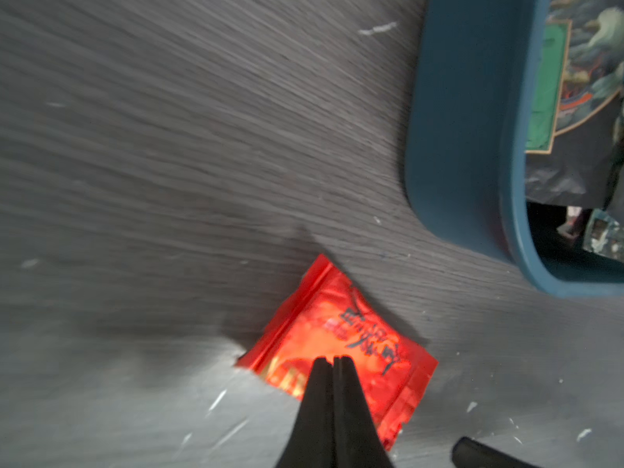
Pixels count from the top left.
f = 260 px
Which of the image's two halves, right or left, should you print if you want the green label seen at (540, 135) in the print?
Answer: right
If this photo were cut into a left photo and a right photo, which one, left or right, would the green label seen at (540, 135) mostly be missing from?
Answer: left
